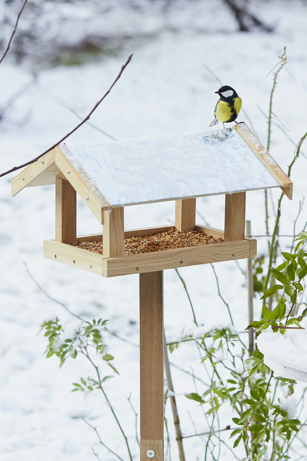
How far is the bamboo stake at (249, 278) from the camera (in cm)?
869.1
